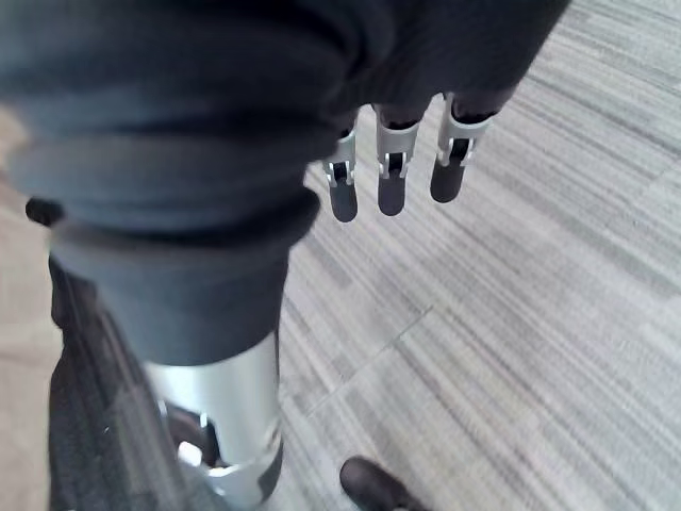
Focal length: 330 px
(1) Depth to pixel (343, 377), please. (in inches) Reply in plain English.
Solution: In this image, the depth of pixel (343, 377) is roughly 22.1in.
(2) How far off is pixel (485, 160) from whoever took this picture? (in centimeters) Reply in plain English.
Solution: In camera coordinates, pixel (485, 160) has a depth of 64.7cm.
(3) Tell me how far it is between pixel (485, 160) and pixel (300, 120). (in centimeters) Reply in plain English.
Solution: The distance separating pixel (485, 160) and pixel (300, 120) is roughly 68.4cm.
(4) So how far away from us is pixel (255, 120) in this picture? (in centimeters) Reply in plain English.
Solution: From the viewpoint of this photo, pixel (255, 120) is 6.1cm away.
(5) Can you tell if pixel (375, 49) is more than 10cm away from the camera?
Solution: nope
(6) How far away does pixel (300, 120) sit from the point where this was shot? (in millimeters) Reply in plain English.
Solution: From where the picture was taken, pixel (300, 120) is about 67mm away.
